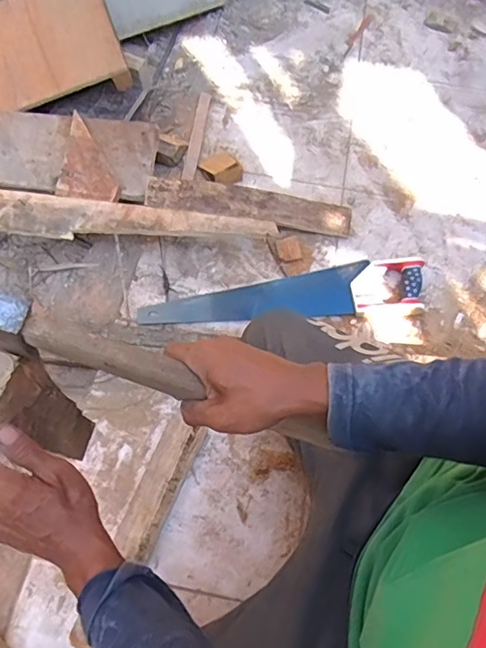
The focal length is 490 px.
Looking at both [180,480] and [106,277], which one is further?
[106,277]

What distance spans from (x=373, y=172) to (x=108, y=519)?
87.1 centimetres

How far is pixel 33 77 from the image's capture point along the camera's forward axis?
1064 mm

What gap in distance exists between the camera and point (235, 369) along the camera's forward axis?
38.9 centimetres

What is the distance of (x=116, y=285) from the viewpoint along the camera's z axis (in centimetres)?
93.8

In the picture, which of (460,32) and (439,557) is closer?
(439,557)

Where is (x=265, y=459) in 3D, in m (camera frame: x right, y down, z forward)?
(0.037, 0.219, 0.795)

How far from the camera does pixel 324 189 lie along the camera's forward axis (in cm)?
105.9

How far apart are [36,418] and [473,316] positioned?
80.1cm

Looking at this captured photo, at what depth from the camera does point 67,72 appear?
1040 millimetres

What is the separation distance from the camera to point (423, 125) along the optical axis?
1.16m

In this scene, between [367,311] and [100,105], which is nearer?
[367,311]

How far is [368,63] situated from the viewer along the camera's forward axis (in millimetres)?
1265

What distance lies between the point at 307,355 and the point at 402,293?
368mm

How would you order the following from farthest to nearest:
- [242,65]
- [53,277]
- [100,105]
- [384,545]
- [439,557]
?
[242,65] → [100,105] → [53,277] → [384,545] → [439,557]

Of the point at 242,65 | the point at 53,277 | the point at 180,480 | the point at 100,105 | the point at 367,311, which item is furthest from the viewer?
the point at 242,65

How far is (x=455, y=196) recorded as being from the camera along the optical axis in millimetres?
1072

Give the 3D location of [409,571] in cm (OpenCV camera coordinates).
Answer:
(12.9, 19.2, 38.1)

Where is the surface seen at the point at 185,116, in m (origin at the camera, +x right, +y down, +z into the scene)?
(-0.135, -0.482, 1.145)

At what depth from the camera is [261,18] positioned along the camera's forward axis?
134.1cm

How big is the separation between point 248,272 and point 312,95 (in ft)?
1.79

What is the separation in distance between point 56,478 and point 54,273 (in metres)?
0.69

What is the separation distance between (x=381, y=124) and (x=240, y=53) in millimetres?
425
